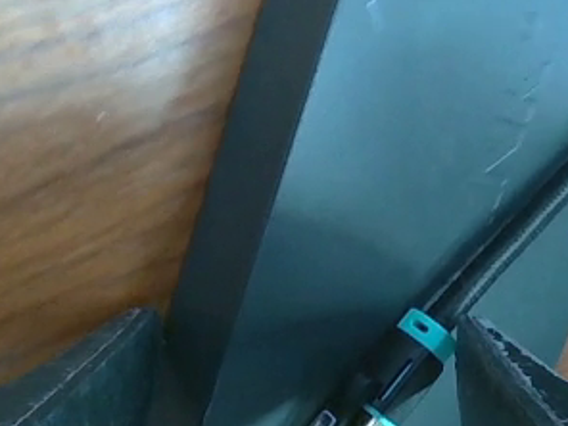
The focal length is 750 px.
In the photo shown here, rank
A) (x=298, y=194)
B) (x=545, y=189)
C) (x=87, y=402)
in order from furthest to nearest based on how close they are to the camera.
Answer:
1. (x=545, y=189)
2. (x=298, y=194)
3. (x=87, y=402)

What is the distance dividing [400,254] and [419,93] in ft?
0.11

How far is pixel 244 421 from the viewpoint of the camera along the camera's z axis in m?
0.14

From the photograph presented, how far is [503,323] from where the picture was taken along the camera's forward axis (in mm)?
172

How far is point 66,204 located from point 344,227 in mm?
51

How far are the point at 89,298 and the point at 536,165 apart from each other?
0.316 ft

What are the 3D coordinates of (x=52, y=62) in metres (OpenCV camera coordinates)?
(-0.039, -0.025, 0.129)

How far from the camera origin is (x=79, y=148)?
0.14 meters

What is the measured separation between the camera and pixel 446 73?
5.41 inches

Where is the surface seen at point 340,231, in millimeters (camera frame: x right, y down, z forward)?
(11, 3, 138)

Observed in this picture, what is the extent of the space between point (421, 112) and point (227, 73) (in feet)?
0.12

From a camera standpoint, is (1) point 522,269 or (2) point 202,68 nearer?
(2) point 202,68

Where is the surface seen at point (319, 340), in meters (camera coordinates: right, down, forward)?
(0.007, 0.025, 0.145)

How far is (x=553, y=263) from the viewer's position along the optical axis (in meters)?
0.17

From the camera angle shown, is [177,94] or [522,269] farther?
[522,269]

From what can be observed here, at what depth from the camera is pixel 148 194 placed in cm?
14.6

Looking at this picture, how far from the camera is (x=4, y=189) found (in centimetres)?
13.2

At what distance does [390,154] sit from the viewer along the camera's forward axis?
13.8 cm

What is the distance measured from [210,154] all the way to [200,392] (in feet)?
0.15

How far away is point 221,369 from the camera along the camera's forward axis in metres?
0.14

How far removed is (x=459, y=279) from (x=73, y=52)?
0.09 metres

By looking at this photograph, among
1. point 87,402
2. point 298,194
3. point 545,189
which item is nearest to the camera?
point 87,402

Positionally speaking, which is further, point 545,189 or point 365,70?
point 545,189
